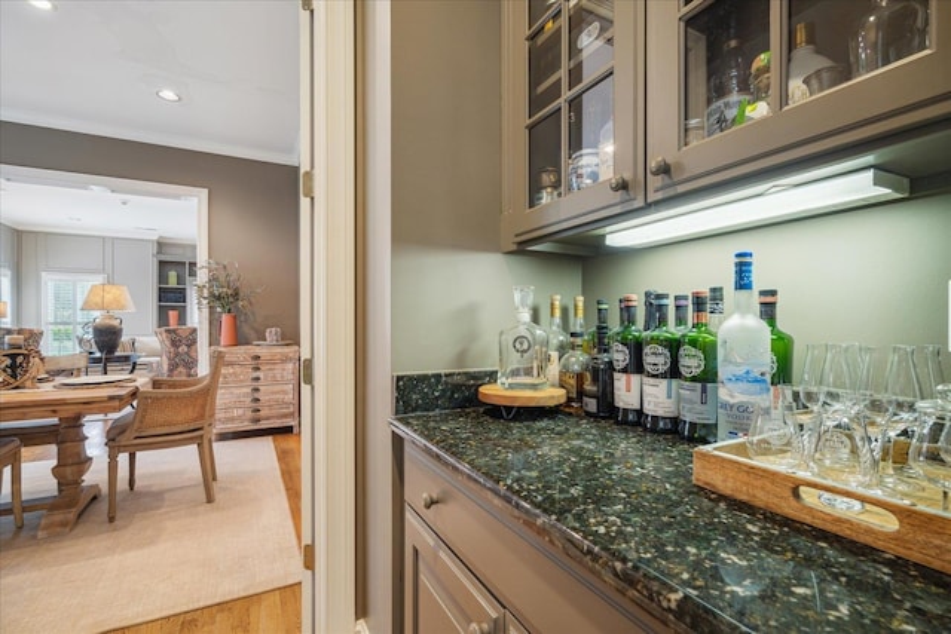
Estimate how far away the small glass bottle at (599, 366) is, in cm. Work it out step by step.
Endpoints: (598, 300), (597, 417)
Physical size ~ 32.2 cm
Apparent size = sqrt((598 - 597)**2 + (417 - 300)**2) = 117 px
Focal length ~ 440 px
Depth = focal length * physical size / apparent size = 440 * 32.2 / 117 = 121.1 cm
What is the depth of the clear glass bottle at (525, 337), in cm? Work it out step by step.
Endpoints: (522, 286), (522, 388)
Physical size ~ 30.1 cm
Apparent size = 388 - 286 = 102 px
Depth = focal length * physical size / apparent size = 440 * 30.1 / 102 = 129.8 cm
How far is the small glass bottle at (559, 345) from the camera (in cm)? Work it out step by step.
Endpoints: (558, 294), (557, 386)
Physical size ~ 28.7 cm
Apparent size = sqrt((558 - 557)**2 + (386 - 294)**2) = 92 px
Depth = focal length * physical size / apparent size = 440 * 28.7 / 92 = 137.3 cm
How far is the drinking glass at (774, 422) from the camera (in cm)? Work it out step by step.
Endpoints: (773, 386), (782, 468)
Physical size ~ 13.6 cm
Apparent size = sqrt((782 - 773)**2 + (468 - 386)**2) = 82 px
Depth = focal length * physical size / apparent size = 440 * 13.6 / 82 = 73.0 cm
